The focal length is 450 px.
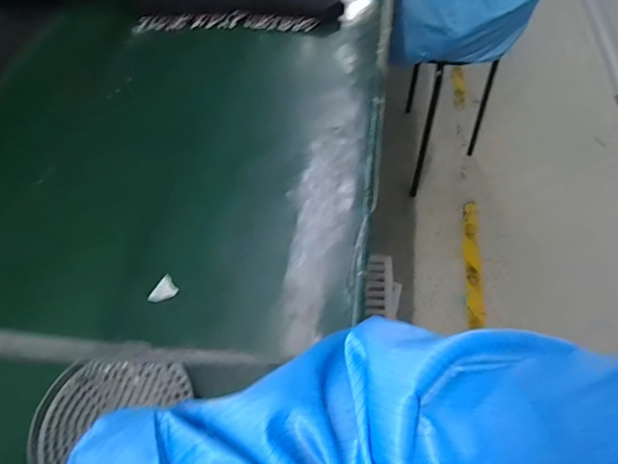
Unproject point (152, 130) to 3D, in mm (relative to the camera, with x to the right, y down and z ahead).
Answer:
(-197, -128, 567)

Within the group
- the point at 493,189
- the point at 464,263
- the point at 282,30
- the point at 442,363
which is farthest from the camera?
the point at 493,189

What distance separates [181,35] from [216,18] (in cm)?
5.5

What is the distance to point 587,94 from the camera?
1626 millimetres

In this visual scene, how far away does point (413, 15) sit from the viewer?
3.089 feet

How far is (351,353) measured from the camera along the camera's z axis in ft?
0.88

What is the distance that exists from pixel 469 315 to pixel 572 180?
0.64 metres

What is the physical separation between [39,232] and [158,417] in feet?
1.06

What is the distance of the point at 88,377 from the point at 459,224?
1143 mm

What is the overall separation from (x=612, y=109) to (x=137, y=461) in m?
1.82

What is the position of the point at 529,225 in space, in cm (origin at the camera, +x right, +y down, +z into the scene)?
(64.0, -1.8, 130.0)

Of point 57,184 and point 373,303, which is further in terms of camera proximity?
point 373,303

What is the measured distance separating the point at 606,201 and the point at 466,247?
425 mm

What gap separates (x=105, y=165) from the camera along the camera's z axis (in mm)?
527

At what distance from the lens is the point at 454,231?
129.2 cm

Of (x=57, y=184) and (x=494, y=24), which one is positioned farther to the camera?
(x=494, y=24)

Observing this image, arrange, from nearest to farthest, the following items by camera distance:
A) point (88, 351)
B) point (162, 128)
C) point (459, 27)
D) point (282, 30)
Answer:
point (88, 351) < point (162, 128) < point (282, 30) < point (459, 27)

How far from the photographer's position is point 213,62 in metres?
0.63

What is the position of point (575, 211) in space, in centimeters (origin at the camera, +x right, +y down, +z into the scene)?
(78.3, -6.1, 132.1)

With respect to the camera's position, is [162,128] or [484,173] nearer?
[162,128]

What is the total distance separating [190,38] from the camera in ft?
2.10

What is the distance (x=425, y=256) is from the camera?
49.59 inches

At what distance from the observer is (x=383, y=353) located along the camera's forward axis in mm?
250
